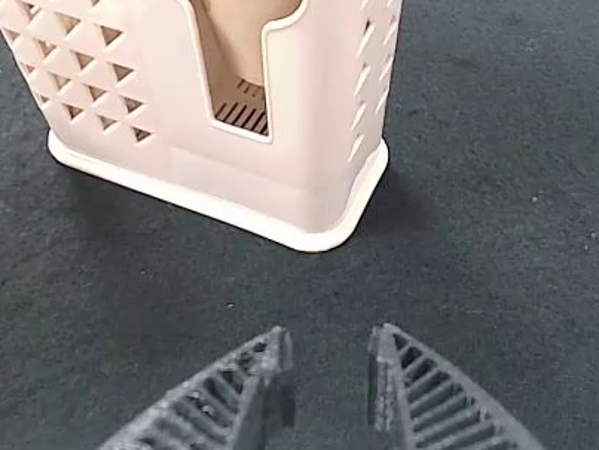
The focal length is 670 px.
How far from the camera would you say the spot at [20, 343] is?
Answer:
0.242m or so.
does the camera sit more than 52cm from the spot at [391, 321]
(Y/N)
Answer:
N
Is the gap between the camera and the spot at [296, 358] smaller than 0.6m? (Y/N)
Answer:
Y
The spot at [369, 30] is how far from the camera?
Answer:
Depth: 0.213m.
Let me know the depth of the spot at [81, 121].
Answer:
Its depth is about 0.274m.
